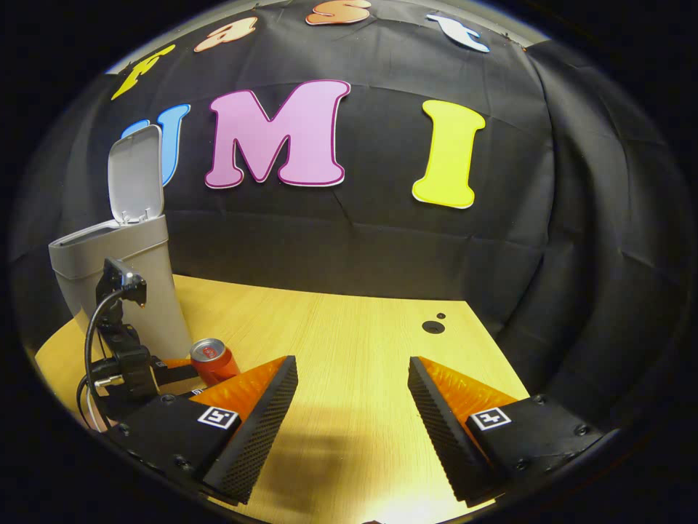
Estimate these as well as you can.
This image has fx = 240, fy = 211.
The actual distance between the surface at <313, 191> and the can at pixel <213, 359> is close to 16.4 inches.
The actual distance between the surface at <364, 133> and the surface at <238, 276> is close to 21.1 inches.
The actual distance between the surface at <454, 430> and the surface at <211, 237> is close to 26.0 inches.
The actual distance between the surface at <356, 351> and the surface at <275, 153> is close to 19.5 inches.
Of the two, the can at pixel <213, 359> and the surface at <454, 430>, the farther is the can at pixel <213, 359>.
